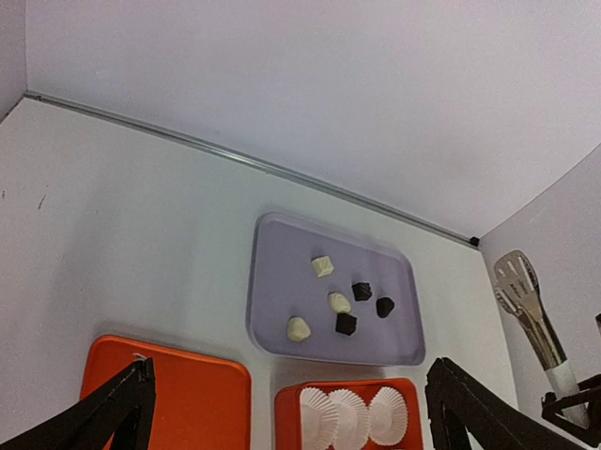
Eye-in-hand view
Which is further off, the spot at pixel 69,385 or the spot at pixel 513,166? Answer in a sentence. The spot at pixel 513,166 is deeper.
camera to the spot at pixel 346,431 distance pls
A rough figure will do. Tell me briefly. About 33 cm from the camera.
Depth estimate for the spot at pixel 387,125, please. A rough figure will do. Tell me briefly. Around 53 cm.
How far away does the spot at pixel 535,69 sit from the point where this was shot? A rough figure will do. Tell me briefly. Roughly 40 cm from the viewpoint.
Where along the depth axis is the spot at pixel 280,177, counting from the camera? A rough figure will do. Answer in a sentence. The camera is 59 cm from the spot at pixel 280,177.
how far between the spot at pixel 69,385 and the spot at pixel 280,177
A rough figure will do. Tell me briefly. roughly 48 cm
